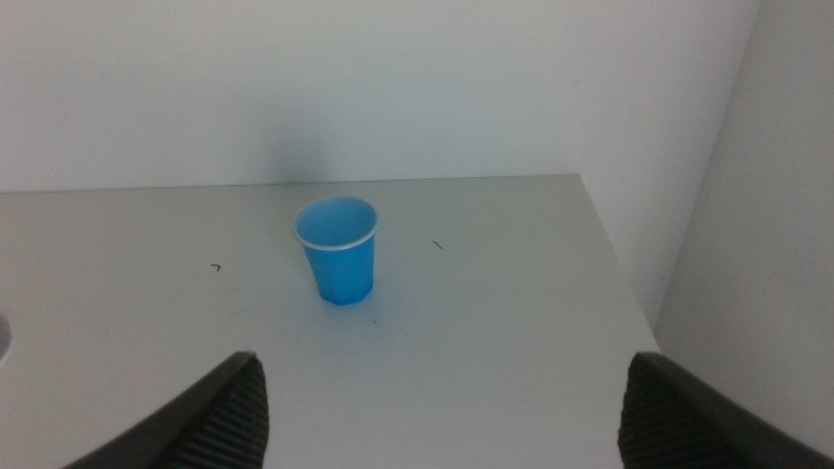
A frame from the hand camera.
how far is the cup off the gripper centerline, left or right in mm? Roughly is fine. left by 69 mm
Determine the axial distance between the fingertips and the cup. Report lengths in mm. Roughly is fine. about 332 mm
